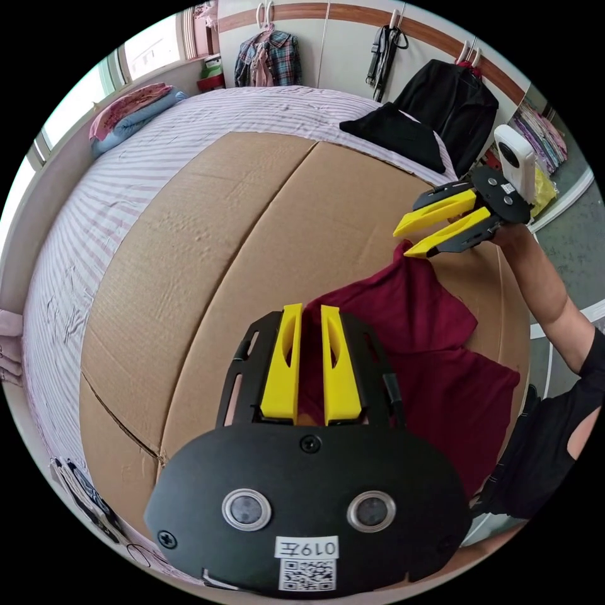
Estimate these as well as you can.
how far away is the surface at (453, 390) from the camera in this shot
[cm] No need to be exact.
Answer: Looks like 21 centimeters.
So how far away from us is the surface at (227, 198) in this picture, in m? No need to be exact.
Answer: 0.28 meters.
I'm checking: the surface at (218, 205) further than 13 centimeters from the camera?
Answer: Yes
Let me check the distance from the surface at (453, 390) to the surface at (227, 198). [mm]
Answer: Approximately 517 millimeters.
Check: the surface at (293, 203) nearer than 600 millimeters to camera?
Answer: Yes
